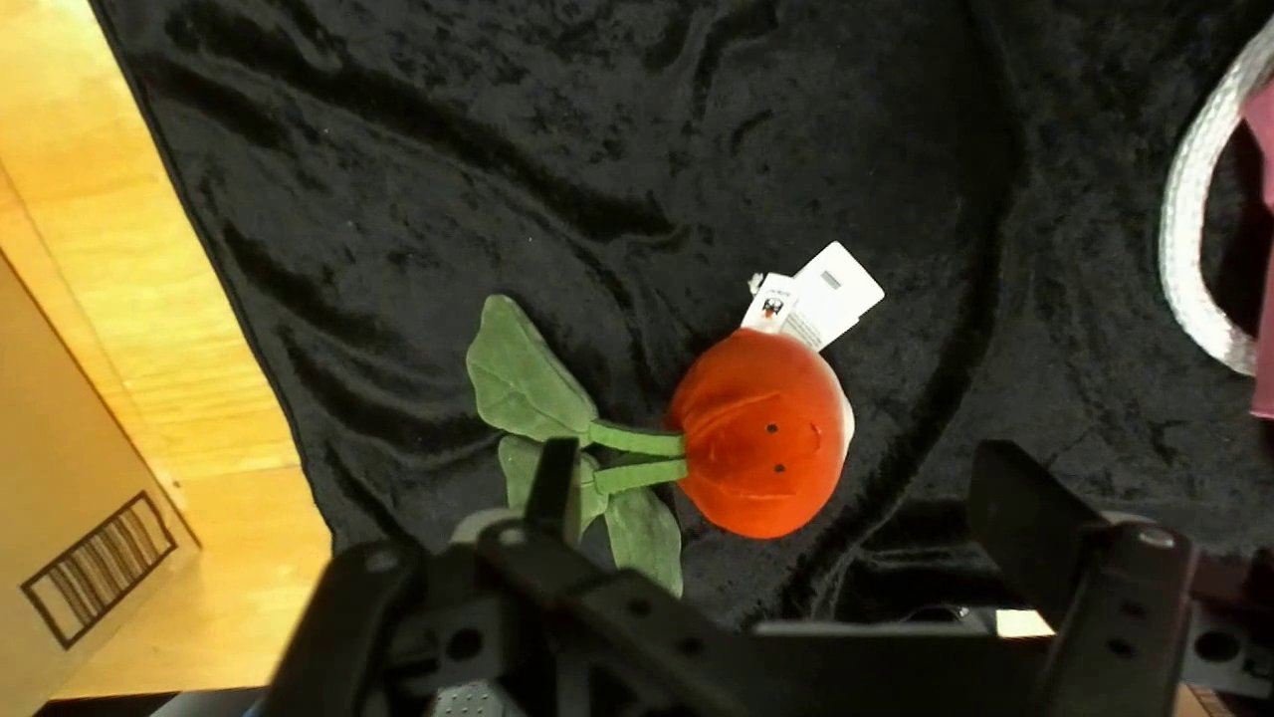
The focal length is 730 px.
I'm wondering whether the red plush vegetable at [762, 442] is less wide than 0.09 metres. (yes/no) yes
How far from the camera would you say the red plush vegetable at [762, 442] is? From the lens, the red plush vegetable at [762, 442] is about 0.272 metres away.
